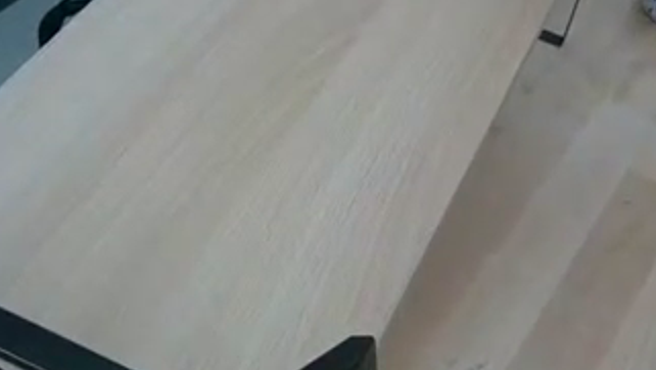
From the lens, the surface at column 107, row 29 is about 13 in away.
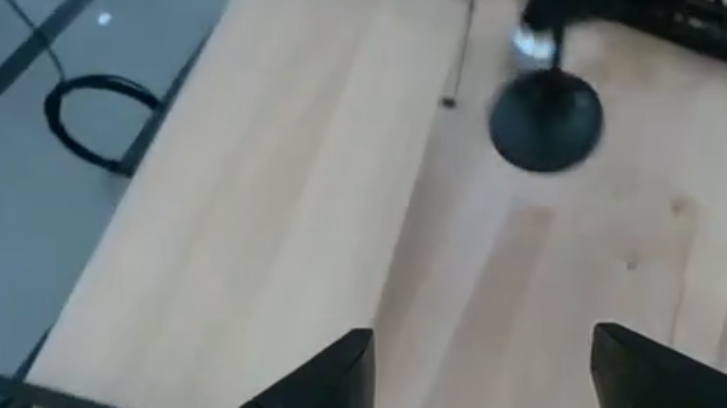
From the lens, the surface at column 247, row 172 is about 17 in away.
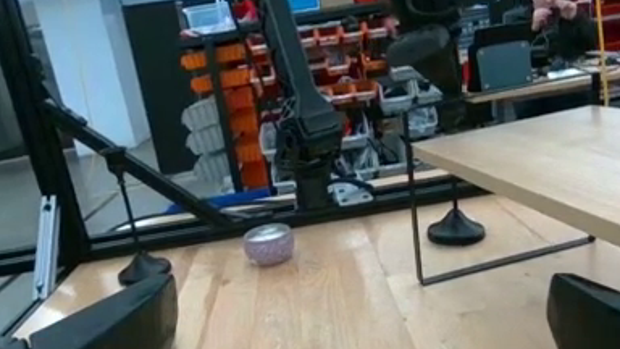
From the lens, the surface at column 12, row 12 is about 27 in away.
